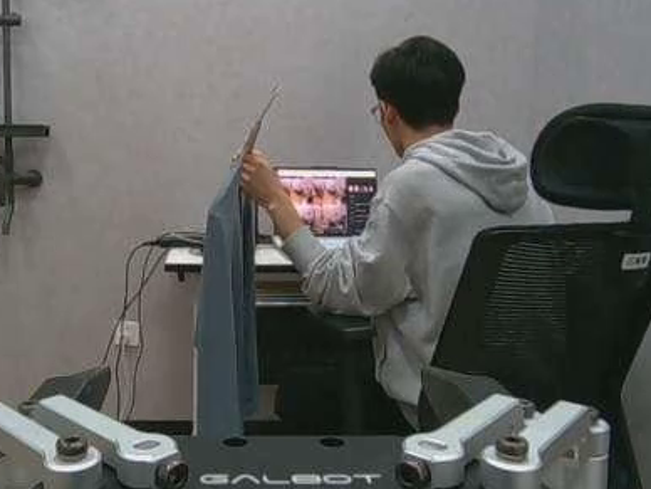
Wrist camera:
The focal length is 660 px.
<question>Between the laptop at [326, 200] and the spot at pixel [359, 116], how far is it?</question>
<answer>36 centimetres</answer>
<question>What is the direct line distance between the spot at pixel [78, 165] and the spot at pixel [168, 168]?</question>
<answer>31 centimetres</answer>
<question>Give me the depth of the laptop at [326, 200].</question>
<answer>214 centimetres</answer>
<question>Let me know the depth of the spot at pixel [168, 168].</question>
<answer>222 centimetres</answer>
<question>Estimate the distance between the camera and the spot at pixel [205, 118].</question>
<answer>222 centimetres</answer>
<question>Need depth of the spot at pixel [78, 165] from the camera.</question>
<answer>218 centimetres</answer>
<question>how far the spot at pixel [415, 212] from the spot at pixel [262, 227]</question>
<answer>102 centimetres</answer>
